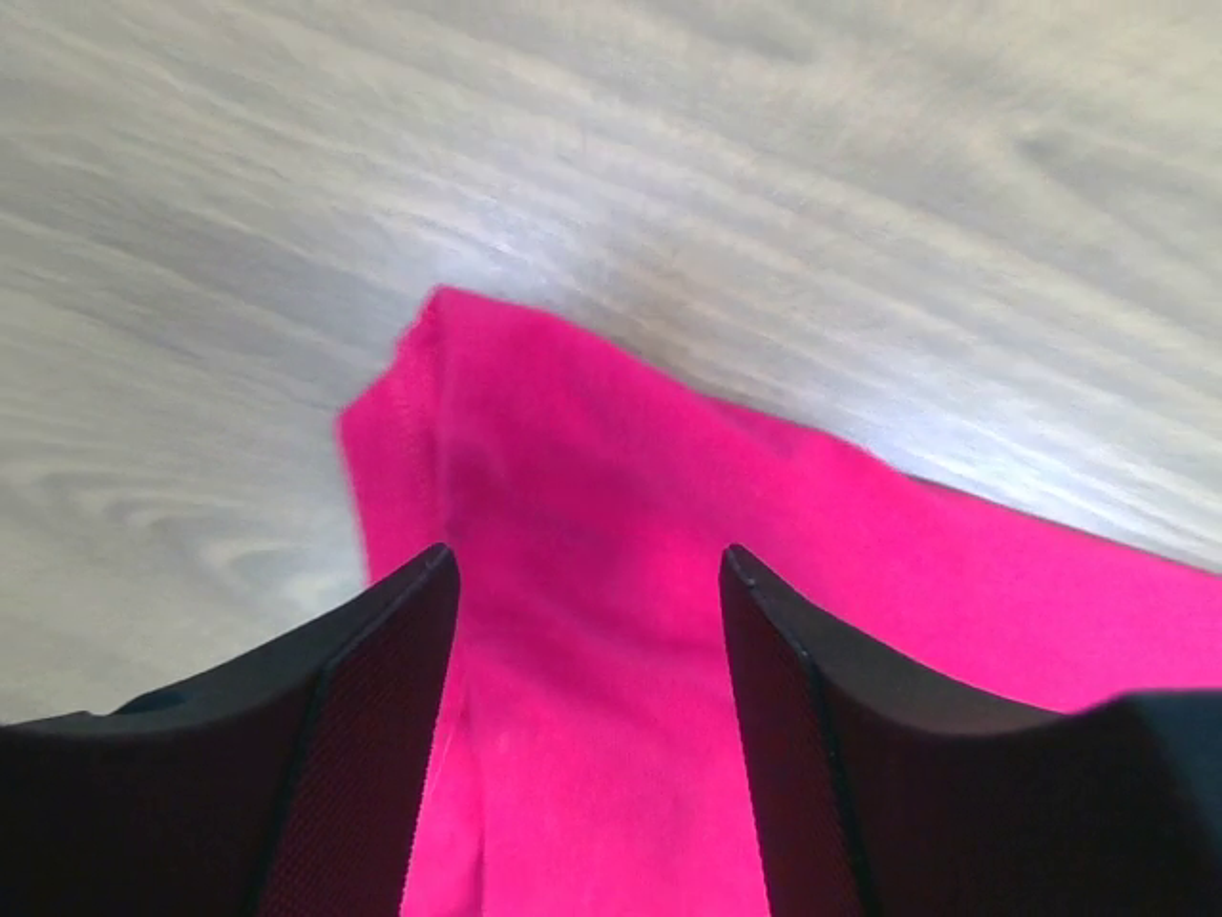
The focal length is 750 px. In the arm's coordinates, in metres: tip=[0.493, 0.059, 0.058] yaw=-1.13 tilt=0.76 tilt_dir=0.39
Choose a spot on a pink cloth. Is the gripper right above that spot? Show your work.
Pink cloth: at (587, 486)
Going straight down, the gripper lands at: (583, 523)
Offset right in the picture ≈ 0.001 m
Offset up in the picture ≈ 0.009 m
Picture right, in the arm's axes = (cos(yaw), sin(yaw)) = (cos(-1.13), sin(-1.13)) = (0.427, -0.904)
Picture up, in the arm's axes = (-sin(yaw), cos(yaw)) = (0.904, 0.427)
Move = offset right * picture right + offset up * picture up = 0.001 * (0.427, -0.904) + 0.009 * (0.904, 0.427) = (0.009, 0.003) m
New position = tip + move = (0.493, 0.059) + (0.009, 0.003) = (0.502, 0.062) m
Length of the move = sqrt(0.009^2 + 0.003^2) = 0.009 m
Lined up (within 0.02 m)? 0.009 < 0.02, so yes
